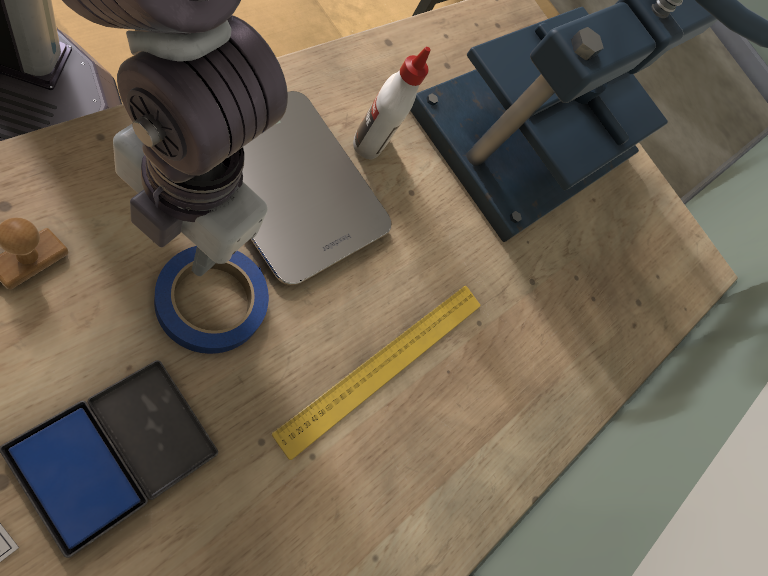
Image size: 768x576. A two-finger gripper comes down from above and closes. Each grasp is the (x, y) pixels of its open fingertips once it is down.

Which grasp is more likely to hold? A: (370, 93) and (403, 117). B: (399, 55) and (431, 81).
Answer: B

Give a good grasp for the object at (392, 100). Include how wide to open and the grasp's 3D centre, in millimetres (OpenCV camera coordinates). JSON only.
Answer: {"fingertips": [[392, 55], [434, 86]], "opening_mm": 56, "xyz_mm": [33, -241, 607]}

